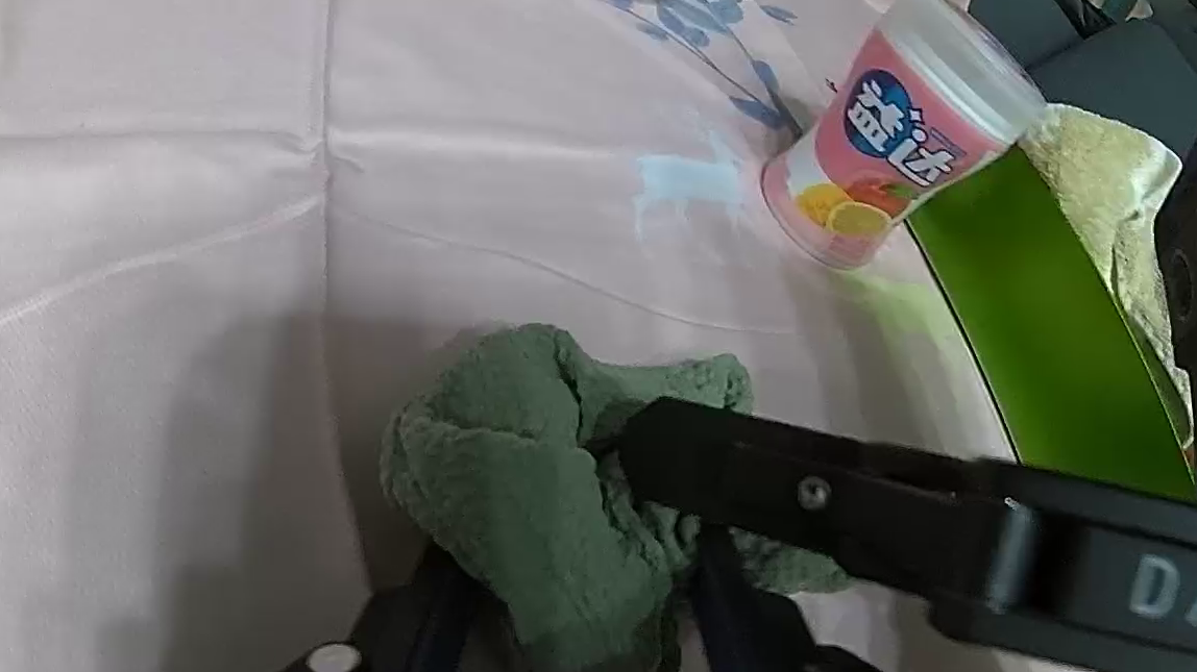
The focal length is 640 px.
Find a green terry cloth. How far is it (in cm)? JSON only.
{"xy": [501, 462], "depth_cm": 10.1}
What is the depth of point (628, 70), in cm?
23.5
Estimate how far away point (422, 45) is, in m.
0.189
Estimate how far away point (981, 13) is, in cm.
65.9
